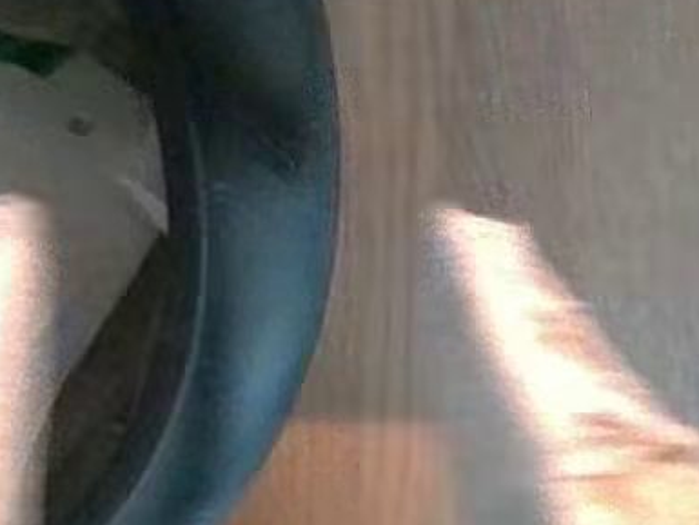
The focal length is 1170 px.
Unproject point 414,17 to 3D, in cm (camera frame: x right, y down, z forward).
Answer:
(2.2, -9.3, 46.3)

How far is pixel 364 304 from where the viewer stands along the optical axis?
52.8cm

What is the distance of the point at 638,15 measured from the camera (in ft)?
1.532

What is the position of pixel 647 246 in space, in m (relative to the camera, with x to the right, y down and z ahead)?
(0.120, -0.006, 0.518)

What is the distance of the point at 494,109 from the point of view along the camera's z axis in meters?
0.484

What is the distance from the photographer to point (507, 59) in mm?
473

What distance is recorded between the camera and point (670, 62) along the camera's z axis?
18.78 inches

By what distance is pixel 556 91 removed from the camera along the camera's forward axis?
480 millimetres

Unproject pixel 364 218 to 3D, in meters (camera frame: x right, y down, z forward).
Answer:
(0.004, -0.018, 0.507)

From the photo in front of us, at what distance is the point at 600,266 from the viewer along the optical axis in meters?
0.522

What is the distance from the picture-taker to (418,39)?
1.535ft

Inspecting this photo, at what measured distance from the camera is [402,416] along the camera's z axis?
56.0 cm
